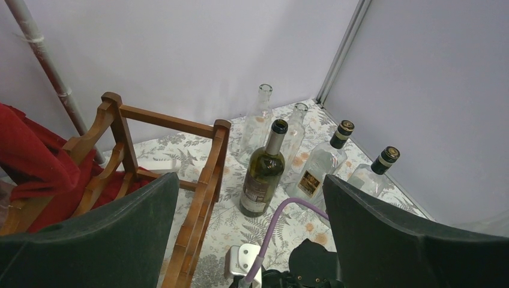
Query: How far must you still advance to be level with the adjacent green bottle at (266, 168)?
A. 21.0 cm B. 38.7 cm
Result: A
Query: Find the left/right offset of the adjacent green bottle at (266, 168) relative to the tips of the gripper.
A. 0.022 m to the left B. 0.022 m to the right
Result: B
